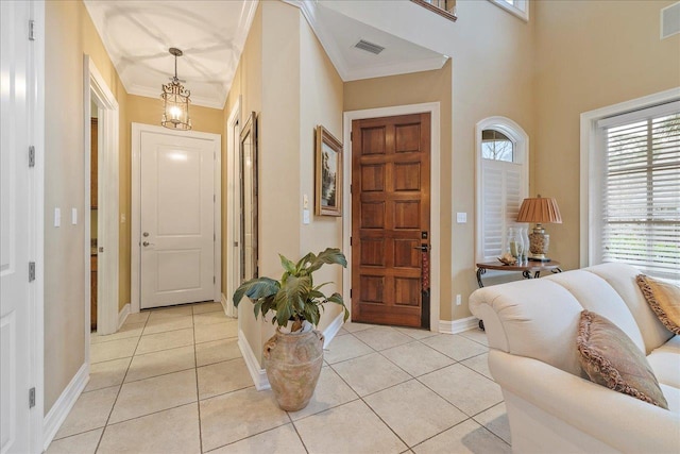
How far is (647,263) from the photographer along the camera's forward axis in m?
2.92

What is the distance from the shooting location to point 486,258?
3.31 meters

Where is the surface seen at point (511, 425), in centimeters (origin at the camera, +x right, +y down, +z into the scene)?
(79, 91, 130)

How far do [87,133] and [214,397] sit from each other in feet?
7.05

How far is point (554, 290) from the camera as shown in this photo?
1.37m

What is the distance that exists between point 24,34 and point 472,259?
149 inches

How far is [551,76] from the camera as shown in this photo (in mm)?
3576

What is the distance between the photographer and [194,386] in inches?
80.7

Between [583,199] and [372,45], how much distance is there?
2.97 meters

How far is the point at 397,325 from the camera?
3.23m

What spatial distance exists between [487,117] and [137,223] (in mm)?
4476

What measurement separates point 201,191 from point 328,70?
7.86ft

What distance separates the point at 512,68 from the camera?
3.57 meters

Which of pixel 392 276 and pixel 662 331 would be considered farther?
pixel 392 276

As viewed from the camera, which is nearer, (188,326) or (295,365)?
(295,365)

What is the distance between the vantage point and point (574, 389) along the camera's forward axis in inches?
39.9

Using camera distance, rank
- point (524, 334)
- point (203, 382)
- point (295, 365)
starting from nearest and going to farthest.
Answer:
point (524, 334)
point (295, 365)
point (203, 382)

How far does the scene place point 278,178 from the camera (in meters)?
2.17

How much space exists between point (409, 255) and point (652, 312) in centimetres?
185

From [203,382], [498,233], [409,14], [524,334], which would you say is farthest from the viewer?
[498,233]

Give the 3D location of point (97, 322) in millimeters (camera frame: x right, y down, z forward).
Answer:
(-2558, 1008, 2992)

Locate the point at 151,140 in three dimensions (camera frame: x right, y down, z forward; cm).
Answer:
(-245, -112, 369)
